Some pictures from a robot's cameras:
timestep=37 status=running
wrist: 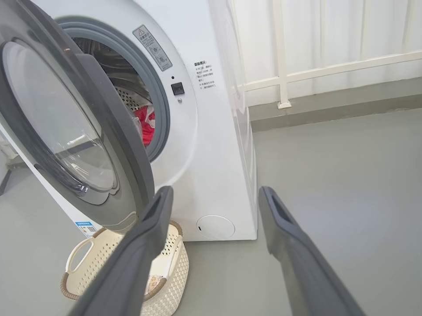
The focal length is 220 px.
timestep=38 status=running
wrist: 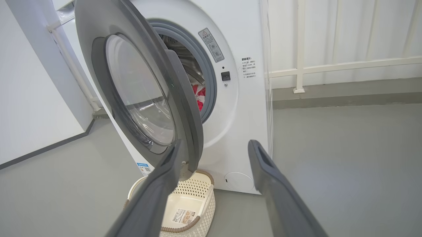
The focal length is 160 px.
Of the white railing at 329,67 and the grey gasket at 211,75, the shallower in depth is the grey gasket.
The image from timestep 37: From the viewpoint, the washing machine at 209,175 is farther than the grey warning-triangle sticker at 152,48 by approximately 4.3 in.
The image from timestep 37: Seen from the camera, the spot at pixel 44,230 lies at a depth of 34.7 in.
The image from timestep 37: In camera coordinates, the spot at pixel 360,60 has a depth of 40.8 in.
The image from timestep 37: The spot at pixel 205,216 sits 21.5 in from the camera.
